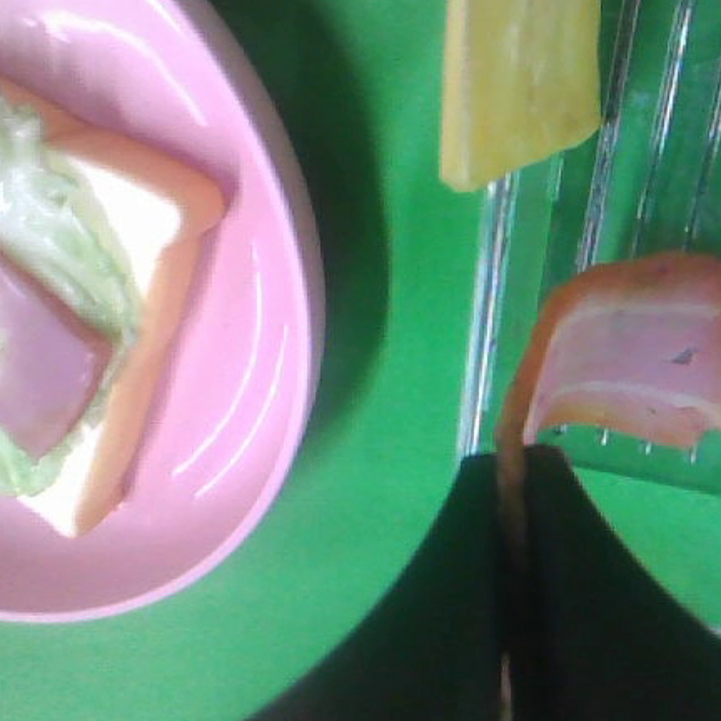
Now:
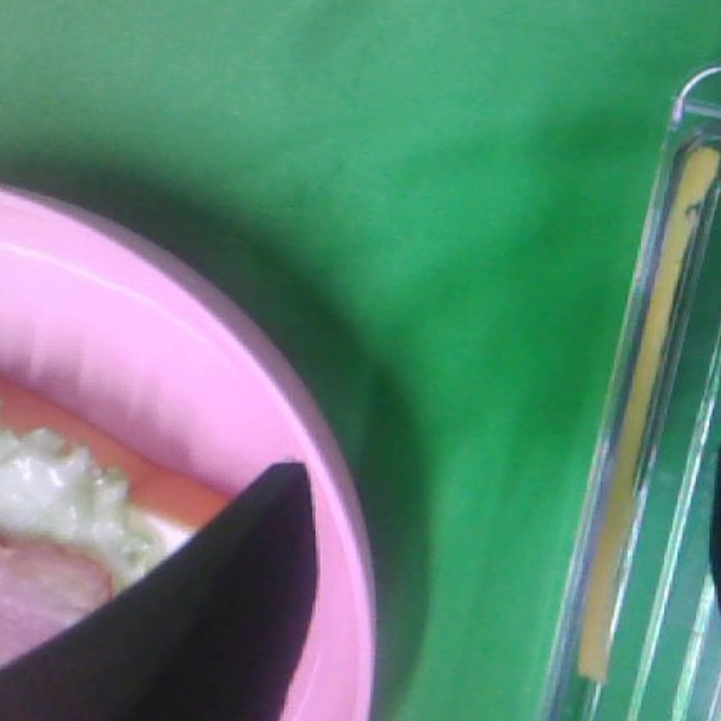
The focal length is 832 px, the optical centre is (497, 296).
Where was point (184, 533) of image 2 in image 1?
[108, 175]
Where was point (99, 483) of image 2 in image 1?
[11, 120]
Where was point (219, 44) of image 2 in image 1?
out of view
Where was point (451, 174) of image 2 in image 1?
out of view
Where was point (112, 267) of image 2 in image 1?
out of view
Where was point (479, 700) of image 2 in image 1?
[454, 363]
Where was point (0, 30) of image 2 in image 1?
out of view
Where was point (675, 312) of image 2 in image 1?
out of view
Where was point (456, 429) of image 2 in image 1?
[397, 61]
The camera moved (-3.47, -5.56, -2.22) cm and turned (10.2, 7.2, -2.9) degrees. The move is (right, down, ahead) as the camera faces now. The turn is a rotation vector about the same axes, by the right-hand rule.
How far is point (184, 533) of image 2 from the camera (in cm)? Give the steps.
In image 1: (108, 175)
Lens distortion: small
Without the rotation = (108, 175) rotated by (-10.2, -7.2, 2.9) degrees = (-19, 298)
Shift in y = 298 - 533 = -235 px
Pixels from centre = 298 - 296 = 2 px
Depth = (focal length * move down - pixels from centre * move ahead) / shift = (832 * (-5.56) - 2 * (-2.22)) / (-235) = (-4625.92 - (-4.44)) / (-235) = -4621.48 / (-235) = 19.7 cm
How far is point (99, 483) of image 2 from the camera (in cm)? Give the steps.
In image 1: (11, 120)
Lens distortion: small
Without the rotation = (11, 120) rotated by (-10.2, -7.2, 2.9) degrees = (-120, 234)
Shift in y = 234 - 483 = -249 px
Pixels from centre = 234 - 296 = -62 px
Depth = (focal length * move down - pixels from centre * move ahead) / shift = (832 * (-5.56) - (-62) * (-2.22)) / (-249) = (-4625.92 - 137.64) / (-249) = -4763.56 / (-249) = 19.1 cm
